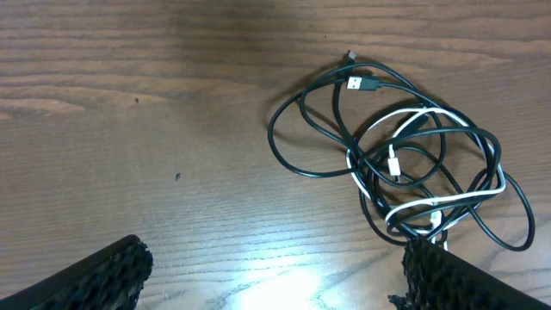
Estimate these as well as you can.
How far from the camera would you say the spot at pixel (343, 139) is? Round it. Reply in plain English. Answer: Around 0.28 m.
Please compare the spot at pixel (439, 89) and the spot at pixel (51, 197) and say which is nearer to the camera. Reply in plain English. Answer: It's the spot at pixel (51, 197).
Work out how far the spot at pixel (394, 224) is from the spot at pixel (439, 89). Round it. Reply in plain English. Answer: approx 0.15 m
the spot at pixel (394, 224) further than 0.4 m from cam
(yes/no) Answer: No.
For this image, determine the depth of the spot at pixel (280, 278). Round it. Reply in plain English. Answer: I'd say 0.28 m.
